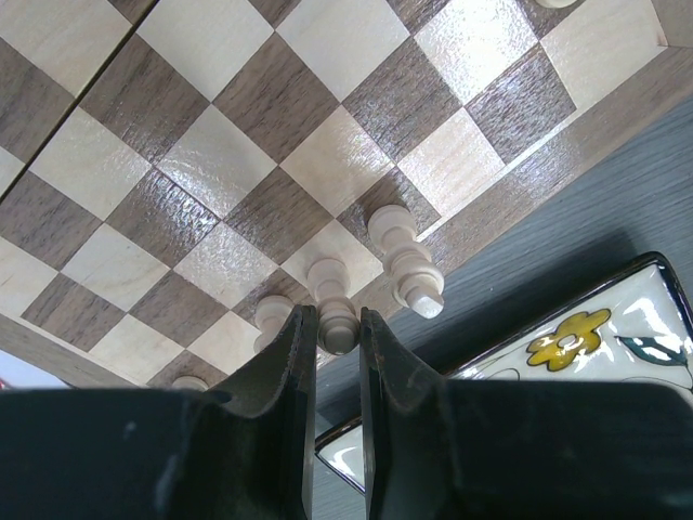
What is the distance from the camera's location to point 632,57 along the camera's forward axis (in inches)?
5.68

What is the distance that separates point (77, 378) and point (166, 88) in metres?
0.14

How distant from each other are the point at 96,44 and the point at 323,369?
0.18 meters

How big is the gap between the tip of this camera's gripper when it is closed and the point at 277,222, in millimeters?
43

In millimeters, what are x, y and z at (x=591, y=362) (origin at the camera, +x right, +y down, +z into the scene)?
(140, 57, 242)

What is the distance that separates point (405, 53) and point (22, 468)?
0.461 feet

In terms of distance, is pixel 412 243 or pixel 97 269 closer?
pixel 412 243

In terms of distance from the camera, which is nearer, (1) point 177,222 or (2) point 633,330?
(1) point 177,222

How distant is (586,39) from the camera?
140mm

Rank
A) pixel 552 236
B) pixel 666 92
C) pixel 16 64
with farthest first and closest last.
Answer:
pixel 552 236
pixel 666 92
pixel 16 64

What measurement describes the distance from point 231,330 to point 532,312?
16.0cm

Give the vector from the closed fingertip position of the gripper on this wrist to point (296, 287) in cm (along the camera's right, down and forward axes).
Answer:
(-1.8, -0.8, 3.0)

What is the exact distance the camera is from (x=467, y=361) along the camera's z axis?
218mm

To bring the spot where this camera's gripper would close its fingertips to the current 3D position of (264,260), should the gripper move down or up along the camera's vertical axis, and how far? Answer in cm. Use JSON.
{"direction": "up", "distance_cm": 1.9}

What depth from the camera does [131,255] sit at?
6.44 inches

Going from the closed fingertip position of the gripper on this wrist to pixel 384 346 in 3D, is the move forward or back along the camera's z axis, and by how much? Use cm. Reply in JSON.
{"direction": "back", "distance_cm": 4.7}

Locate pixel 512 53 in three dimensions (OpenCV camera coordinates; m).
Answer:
(0.055, -0.069, 0.140)

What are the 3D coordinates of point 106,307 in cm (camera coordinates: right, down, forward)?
(-10.0, 1.9, 17.5)

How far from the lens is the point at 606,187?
198 mm

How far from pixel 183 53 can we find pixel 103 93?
1.15 inches

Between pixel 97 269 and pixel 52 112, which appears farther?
pixel 97 269

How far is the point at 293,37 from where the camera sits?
0.13 metres

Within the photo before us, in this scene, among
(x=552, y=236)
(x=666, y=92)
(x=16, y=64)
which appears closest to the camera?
(x=16, y=64)

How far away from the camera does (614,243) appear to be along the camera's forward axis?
214 millimetres

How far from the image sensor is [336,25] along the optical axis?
0.426ft

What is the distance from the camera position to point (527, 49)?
139 mm

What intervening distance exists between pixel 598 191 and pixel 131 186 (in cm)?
20.0
